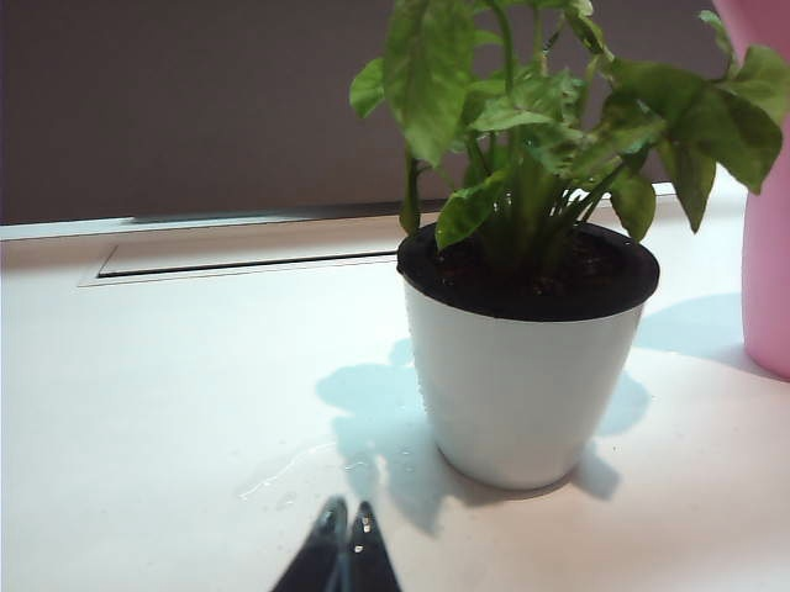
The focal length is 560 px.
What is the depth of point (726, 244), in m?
0.647
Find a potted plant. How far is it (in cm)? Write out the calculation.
Position in the image: (525, 295)
Edge pixels: (354, 82), (654, 286)
Span in the image = sqrt((654 - 354)**2 + (286 - 82)**2) = 363 px
Real span ~ 17.0 cm
Depth = focal length * real span / span in the image = 560 * 17.0 / 363 = 26.2 cm
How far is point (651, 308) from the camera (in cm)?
50.6
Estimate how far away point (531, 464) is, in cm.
29.7
